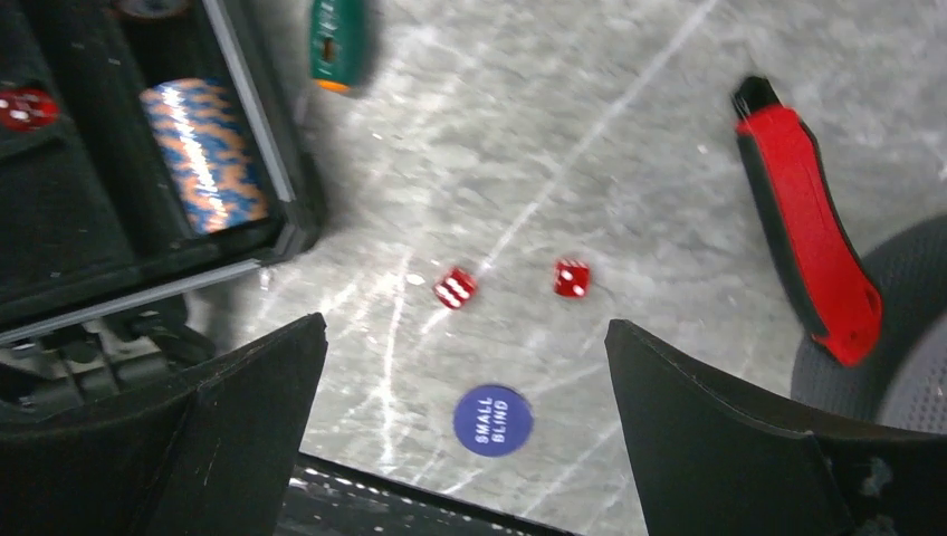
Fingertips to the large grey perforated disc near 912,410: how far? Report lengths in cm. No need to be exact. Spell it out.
Twenty-two centimetres

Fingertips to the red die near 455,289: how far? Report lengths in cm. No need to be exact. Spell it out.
Eleven centimetres

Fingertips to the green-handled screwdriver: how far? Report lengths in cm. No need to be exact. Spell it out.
Sixteen centimetres

